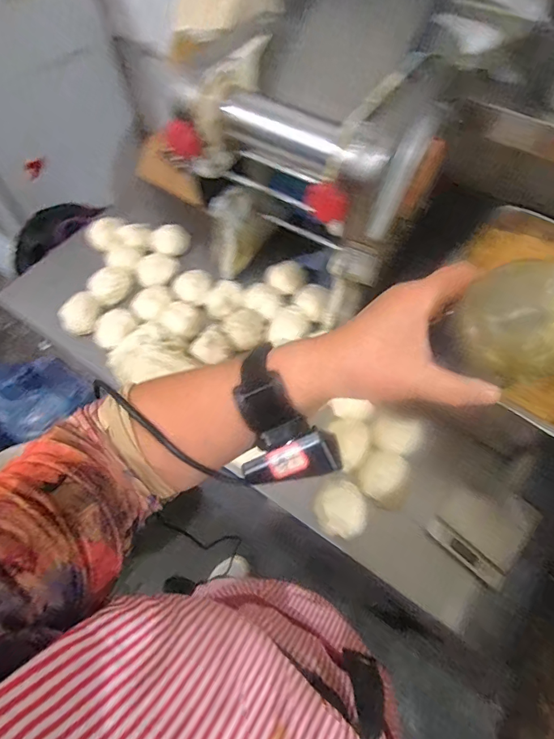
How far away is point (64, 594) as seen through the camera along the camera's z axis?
0.729 feet

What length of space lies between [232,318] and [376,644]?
1056 mm

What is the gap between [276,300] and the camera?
2.480 ft

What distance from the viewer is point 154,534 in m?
1.261

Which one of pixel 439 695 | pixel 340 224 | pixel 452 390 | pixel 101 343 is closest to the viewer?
pixel 452 390

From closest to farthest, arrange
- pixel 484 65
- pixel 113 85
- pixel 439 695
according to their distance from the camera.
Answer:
pixel 484 65, pixel 439 695, pixel 113 85

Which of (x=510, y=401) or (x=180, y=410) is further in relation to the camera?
(x=510, y=401)

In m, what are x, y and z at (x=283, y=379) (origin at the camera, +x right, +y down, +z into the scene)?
(0.004, 0.007, 0.291)

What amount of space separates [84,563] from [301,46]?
64.5 cm

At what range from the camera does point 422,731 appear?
3.687ft

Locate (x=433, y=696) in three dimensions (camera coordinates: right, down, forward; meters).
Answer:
(0.421, 0.882, 1.141)

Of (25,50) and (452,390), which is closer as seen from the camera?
(452,390)

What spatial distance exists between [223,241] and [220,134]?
7.51 inches

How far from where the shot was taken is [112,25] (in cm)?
124.1

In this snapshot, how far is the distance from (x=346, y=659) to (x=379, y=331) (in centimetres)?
27.3

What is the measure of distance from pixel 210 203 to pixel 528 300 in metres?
0.545

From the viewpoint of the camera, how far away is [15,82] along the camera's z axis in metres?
1.236

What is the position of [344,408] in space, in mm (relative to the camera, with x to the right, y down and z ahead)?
(105, 62, 661)

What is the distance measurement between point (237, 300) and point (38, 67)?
1128 mm

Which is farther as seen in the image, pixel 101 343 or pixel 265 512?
pixel 265 512

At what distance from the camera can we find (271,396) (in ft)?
0.966

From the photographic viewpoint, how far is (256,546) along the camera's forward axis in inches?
52.59

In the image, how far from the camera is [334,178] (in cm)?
46.6
